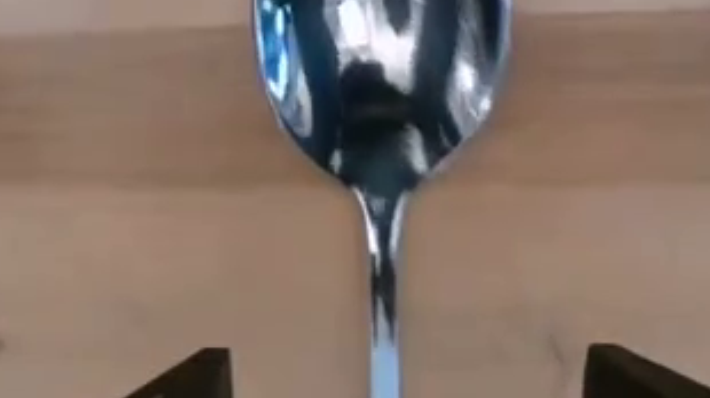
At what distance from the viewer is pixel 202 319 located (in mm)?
135

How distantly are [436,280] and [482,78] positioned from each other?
1.43 inches

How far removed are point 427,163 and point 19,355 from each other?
8.5cm

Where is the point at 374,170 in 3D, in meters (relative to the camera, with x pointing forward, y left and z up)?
(0.123, -0.003, 0.004)

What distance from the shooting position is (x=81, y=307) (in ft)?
0.444

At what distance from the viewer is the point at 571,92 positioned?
12.5 centimetres

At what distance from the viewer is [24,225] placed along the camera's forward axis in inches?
5.20

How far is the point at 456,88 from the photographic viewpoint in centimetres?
12.0

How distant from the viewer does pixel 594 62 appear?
0.124 m

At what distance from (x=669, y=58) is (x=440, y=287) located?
5.4 centimetres

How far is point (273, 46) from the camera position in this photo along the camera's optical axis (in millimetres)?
119

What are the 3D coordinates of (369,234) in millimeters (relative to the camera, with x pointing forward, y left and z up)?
(130, -3, -6)

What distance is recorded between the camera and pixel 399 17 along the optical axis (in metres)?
0.117

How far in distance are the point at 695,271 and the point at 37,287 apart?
4.68 inches

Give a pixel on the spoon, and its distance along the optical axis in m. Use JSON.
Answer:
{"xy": [381, 90], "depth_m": 0.120}
